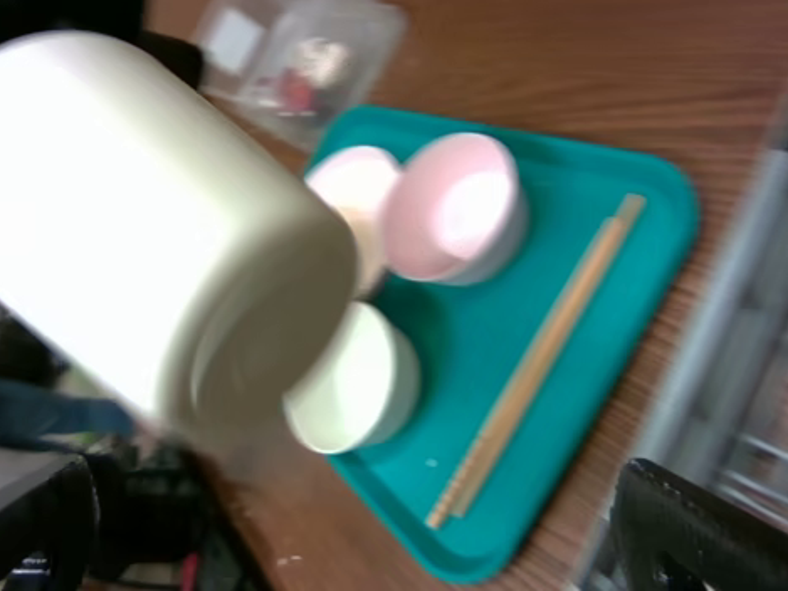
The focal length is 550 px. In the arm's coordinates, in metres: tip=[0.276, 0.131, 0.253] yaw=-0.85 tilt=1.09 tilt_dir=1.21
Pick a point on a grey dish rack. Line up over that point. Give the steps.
Grey dish rack: pixel (770, 423)
Spot straight below the gripper: (712, 535)
Offset right in the image ≈ 0.040 m
Offset up in the image ≈ 0.046 m
Image right, in the arm's axes = (cos(yaw), sin(yaw)) = (cos(-0.85), sin(-0.85)) = (0.660, -0.751)
Image up, in the arm's axes = (-sin(yaw), cos(yaw)) = (0.751, 0.660)
Move = offset right × image right + offset up × image up = 0.040 × (0.660, -0.751) + 0.046 × (0.751, 0.660) = (0.061, 0.000) m
Goal = tip + move = (0.276, 0.131) + (0.061, 0.000) = (0.337, 0.131) m
Distance to move = √(0.061² + 0.000²) = 0.061 m
Lined up already (within 0.02 m)? 0.061 ≥ 0.02, so no
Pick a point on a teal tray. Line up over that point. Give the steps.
Teal tray: pixel (467, 324)
Spot straight below the gripper: (712, 535)
Offset right in the image ≈ -0.127 m
Offset up in the image ≈ 0.148 m
Image right, in the arm's axes = (cos(yaw), sin(yaw)) = (cos(-0.85), sin(-0.85)) = (0.660, -0.751)
Image up, in the arm's axes = (-sin(yaw), cos(yaw)) = (0.751, 0.660)
Move = offset right × image right + offset up × image up = -0.127 × (0.660, -0.751) + 0.148 × (0.751, 0.660) = (0.027, 0.193) m
Goal = tip + move = (0.276, 0.131) + (0.027, 0.193) = (0.303, 0.324) m
Distance to move = √(0.027² + 0.193²) = 0.195 m
Lined up already (within 0.02 m)? 0.195 ≥ 0.02, so no
